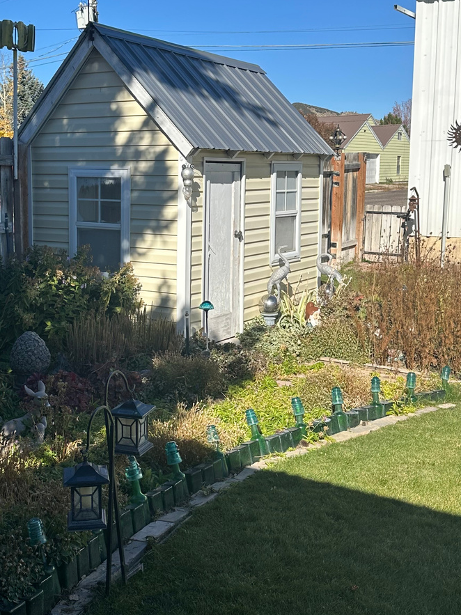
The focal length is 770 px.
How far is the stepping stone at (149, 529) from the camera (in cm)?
463.3
